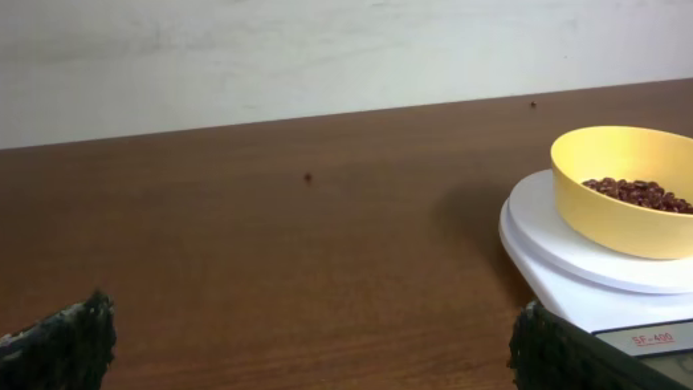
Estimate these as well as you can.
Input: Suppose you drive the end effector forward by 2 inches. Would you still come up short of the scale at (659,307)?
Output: Yep
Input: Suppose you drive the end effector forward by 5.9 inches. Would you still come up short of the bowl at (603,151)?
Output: Yep
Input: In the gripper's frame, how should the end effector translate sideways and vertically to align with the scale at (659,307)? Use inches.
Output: Move 8.3 inches right and 4.7 inches down.
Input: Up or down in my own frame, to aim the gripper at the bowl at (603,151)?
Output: It's down in the gripper's frame.
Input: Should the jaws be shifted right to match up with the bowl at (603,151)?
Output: Yep
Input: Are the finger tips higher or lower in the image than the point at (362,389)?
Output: In the image, the finger tips appear higher than the point at (362,389).
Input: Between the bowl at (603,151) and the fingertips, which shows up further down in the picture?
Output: The fingertips are further down in the picture.
